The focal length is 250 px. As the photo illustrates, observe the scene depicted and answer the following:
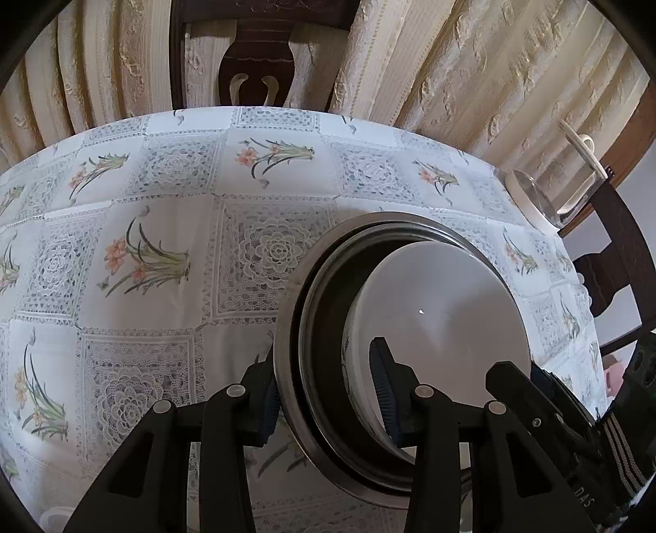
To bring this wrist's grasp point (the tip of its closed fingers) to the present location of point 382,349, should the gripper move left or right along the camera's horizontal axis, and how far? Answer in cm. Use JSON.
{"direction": "right", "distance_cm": 2.2}

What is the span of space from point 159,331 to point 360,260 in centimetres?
12.5

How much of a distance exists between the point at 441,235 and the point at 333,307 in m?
0.089

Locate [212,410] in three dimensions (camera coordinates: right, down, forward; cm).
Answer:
(-3.6, 4.2, 6.5)

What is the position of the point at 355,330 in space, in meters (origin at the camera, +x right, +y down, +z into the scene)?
(0.011, 0.022, 0.099)

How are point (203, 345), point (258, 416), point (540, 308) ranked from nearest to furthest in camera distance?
point (258, 416)
point (203, 345)
point (540, 308)

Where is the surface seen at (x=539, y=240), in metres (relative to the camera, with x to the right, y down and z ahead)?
(0.356, -0.062, 0.314)

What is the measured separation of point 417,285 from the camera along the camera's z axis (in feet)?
0.445

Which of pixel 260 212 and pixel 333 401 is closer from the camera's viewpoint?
pixel 333 401

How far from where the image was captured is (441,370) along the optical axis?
14.1 centimetres

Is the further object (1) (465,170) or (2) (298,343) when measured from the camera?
(1) (465,170)

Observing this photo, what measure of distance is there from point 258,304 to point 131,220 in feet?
0.423

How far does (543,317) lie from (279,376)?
0.313m

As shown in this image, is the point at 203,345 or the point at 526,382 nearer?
the point at 526,382

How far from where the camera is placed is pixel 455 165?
0.322m

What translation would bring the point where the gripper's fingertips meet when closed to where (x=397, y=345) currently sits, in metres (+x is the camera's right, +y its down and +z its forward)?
(0.041, 0.006, 0.011)

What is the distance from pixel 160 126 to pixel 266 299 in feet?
0.778

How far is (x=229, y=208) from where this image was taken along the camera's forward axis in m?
0.179

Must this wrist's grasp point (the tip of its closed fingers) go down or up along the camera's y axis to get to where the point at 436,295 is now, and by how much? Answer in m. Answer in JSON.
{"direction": "up", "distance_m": 0.023}

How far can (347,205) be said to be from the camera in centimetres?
21.3

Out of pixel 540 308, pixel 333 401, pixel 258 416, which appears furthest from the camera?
pixel 540 308

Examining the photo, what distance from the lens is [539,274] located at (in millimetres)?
265

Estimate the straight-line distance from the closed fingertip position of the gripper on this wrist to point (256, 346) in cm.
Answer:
4.3

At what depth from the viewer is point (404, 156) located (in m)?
0.285

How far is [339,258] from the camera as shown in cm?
12.4

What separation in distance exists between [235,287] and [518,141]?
840mm

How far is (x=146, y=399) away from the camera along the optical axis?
0.339 feet
